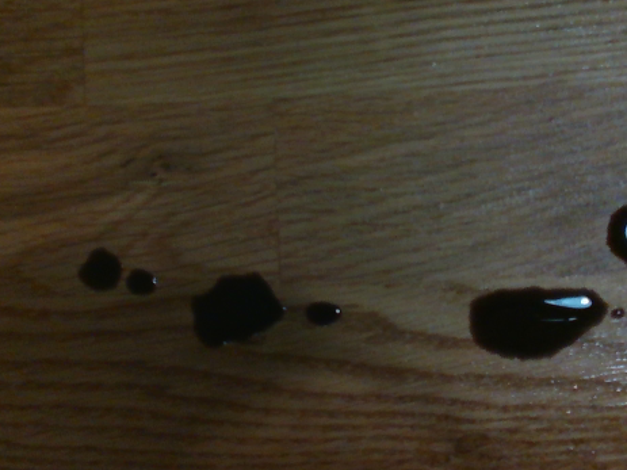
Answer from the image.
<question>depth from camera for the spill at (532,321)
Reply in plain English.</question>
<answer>Roughly 20.5 cm.</answer>
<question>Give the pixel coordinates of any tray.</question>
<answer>This photo doesn't show any tray.</answer>
